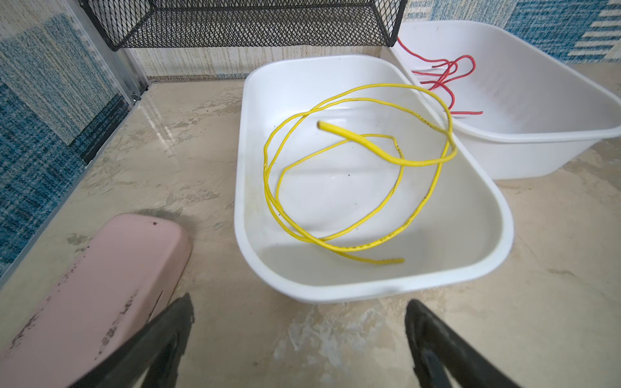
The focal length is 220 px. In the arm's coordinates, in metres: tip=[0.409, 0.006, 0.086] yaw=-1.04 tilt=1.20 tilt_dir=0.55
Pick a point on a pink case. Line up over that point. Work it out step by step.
Pink case: pixel (115, 288)
Where the gripper would land: (300, 342)
Gap right in the image ≈ -0.120 m
Gap up in the image ≈ 0.024 m
Image right, in the arm's axes = (cos(yaw), sin(yaw)) = (cos(-1.04), sin(-1.04)) = (0.506, -0.862)
Image up, in the arm's axes = (-sin(yaw), cos(yaw)) = (0.862, 0.506)
Move = gap right × image right + gap up × image up = -0.120 × (0.506, -0.862) + 0.024 × (0.862, 0.506) = (-0.040, 0.116) m
Goal = tip + move = (0.409, 0.006) + (-0.040, 0.116) = (0.369, 0.122) m
Length of the move = √((-0.040)² + 0.116²) = 0.123 m
Lined up before moving (within 0.02 m)? 0.123 ≥ 0.02, so no
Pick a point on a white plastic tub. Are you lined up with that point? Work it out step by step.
White plastic tub: pixel (550, 112)
Where the gripper would land: (300, 342)
Gap right in the image ≈ 0.283 m
Gap up in the image ≈ 0.193 m
Image right, in the arm's axes = (cos(yaw), sin(yaw)) = (cos(-1.04), sin(-1.04)) = (0.506, -0.862)
Image up, in the arm's axes = (-sin(yaw), cos(yaw)) = (0.862, 0.506)
Move = gap right × image right + gap up × image up = 0.283 × (0.506, -0.862) + 0.193 × (0.862, 0.506) = (0.310, -0.146) m
Goal = tip + move = (0.409, 0.006) + (0.310, -0.146) = (0.719, -0.140) m
Length of the move = √(0.310² + (-0.146)²) = 0.343 m
Lined up (within 0.02 m)? 0.343 ≥ 0.02, so no
